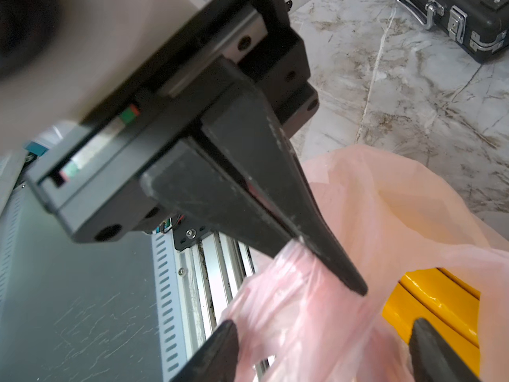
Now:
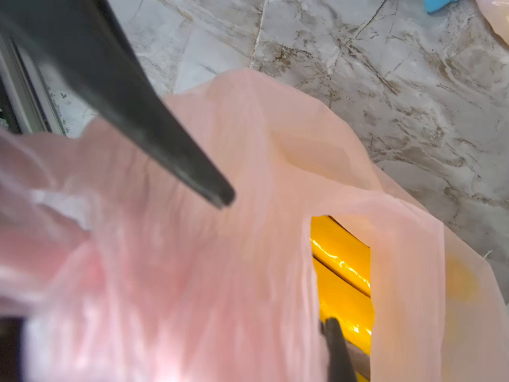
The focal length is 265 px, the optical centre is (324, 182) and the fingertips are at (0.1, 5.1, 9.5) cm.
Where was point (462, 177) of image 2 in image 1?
out of view
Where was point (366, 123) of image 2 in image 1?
[464, 176]
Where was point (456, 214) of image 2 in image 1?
out of view
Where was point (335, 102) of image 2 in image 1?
[432, 157]
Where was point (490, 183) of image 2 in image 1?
out of view
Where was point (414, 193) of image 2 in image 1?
out of view
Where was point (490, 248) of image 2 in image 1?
out of view
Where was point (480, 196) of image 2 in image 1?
out of view
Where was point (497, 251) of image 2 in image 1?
out of view
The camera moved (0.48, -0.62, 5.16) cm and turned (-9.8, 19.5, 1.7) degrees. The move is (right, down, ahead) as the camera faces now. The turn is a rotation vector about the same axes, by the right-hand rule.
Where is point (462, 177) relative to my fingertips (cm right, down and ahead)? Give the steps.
Same point in image 1: out of view, so can't triangulate
Estimated depth ≈ 27.4 cm
Right of the camera = (x − centre x) × depth ÷ focal length = (462 − 324) × 27.4 ÷ 265 = 14.3 cm
Down from the camera = (y − centre y) × depth ÷ focal length = (177 − 182) × 27.4 ÷ 265 = -0.5 cm
Offset = (right, down, depth) − fingertips = (14.3, -0.5, 27.4) − (0.1, 5.1, 9.5) = (14.2, -5.6, 17.9) cm
Is that point where the fingertips would close? no
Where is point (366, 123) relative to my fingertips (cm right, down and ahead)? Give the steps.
Same point in image 1: (464, 176)
Lens distortion: small
With the camera's turn undone = (464, 176) rotated by (9.8, -19.5, -1.7) degrees = (363, 130)
Disparity in y = 130 − 123 = 7 px, too small to triangulate
Estimated depth ≈ 28.7 cm
Right of the camera ≈ 4.5 cm
Down from the camera ≈ -6.0 cm
Offset = (right, down, depth) − fingertips = (4.5, -6.0, 28.7) − (0.1, 5.1, 9.5) = (4.4, -11.1, 19.2) cm
Is that point where the fingertips would close? no
